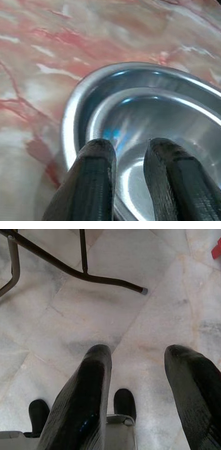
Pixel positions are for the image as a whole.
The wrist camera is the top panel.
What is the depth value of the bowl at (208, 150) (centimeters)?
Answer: 21.1 cm
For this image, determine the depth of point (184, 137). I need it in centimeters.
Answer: 21.2 cm
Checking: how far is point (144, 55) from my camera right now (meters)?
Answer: 0.330 m
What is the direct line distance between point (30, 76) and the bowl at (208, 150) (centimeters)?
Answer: 15.4 cm
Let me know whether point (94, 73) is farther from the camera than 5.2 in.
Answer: yes
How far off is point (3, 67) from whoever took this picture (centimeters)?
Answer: 22.2 cm
